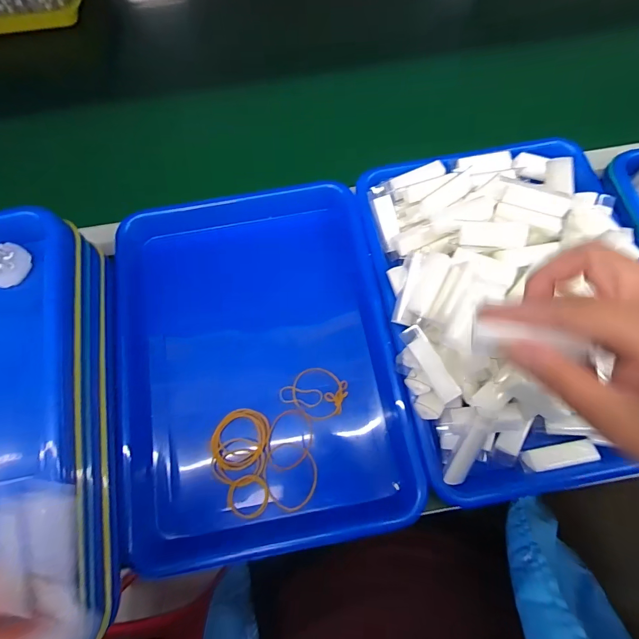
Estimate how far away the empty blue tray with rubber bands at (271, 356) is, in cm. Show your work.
Edge pixels: (271, 190), (271, 556)
Actual size ~ 35.8 cm
Apparent size = 556 - 190 = 366 px
Focal length ~ 360 px
Depth = focal length * actual size / apparent size = 360 * 35.8 / 366 = 35.2 cm
